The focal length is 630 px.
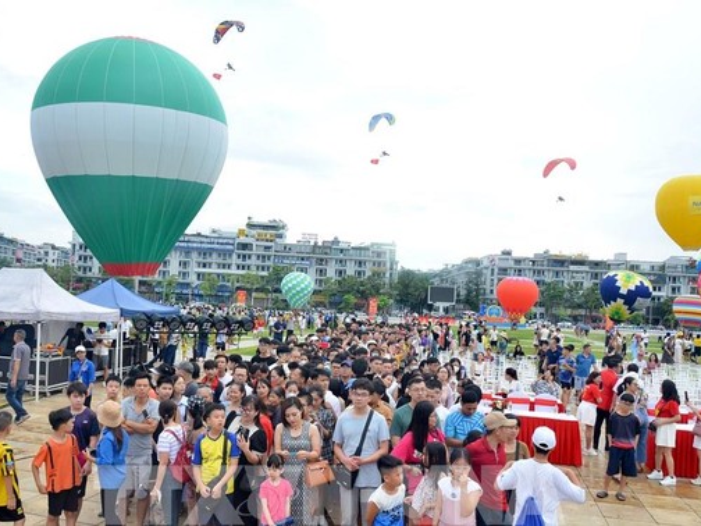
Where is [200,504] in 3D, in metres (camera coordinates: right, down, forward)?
(-1.32, 2.13, 5.52)

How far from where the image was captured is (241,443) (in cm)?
578

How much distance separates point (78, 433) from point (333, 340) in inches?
458

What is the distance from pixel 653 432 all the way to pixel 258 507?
7.02 metres

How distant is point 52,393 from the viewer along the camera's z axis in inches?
578

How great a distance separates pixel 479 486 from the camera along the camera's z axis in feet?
16.3

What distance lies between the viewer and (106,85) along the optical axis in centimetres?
2398

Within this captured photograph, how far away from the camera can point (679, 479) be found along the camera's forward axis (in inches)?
383

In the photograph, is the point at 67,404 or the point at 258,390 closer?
the point at 258,390

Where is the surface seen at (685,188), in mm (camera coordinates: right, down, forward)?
(19505, -4343, 37396)

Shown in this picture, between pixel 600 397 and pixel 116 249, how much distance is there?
20137 mm

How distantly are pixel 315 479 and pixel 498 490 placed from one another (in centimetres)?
163

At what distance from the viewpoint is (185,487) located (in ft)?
19.1

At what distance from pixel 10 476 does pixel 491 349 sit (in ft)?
90.2

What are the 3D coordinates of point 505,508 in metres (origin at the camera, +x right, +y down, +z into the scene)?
(1.31, 2.08, 5.37)

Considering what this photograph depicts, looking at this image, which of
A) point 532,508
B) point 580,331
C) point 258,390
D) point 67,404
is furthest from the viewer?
point 580,331

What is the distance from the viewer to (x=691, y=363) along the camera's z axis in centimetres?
3321

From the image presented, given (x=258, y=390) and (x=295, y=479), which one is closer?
(x=295, y=479)

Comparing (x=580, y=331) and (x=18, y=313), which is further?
(x=580, y=331)

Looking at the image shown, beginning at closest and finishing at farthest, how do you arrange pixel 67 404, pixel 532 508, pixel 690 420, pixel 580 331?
pixel 532 508 → pixel 690 420 → pixel 67 404 → pixel 580 331

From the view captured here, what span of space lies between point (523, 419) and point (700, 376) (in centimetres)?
1209

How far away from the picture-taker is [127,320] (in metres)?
22.1

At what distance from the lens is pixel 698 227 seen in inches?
1478
